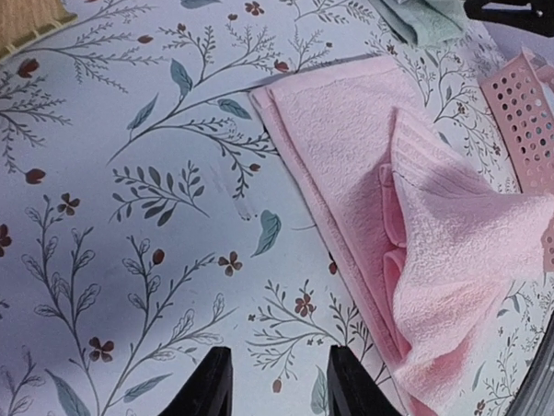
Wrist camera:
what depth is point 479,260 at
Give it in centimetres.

That's 15.5 cm.

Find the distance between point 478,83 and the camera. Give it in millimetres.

I'd estimate 336 mm.

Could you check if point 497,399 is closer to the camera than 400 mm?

Yes

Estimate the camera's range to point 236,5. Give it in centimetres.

About 20.8 cm.

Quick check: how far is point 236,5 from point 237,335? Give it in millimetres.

Around 231 mm, point to point.

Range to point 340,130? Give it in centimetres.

About 21.3 cm.

